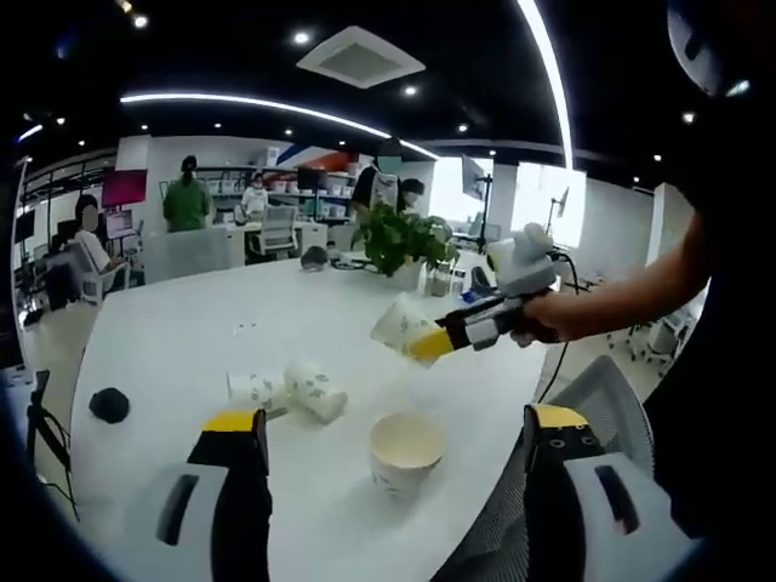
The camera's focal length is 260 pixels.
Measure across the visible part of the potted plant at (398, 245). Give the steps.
Real size ≈ 28.2 cm
Edges: (374, 267), (433, 216)
Size in the image = √((433 - 374)² + (267 - 216)²) = 78 px
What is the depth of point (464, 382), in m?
0.45
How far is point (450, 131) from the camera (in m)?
4.57
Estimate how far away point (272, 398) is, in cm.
30.2
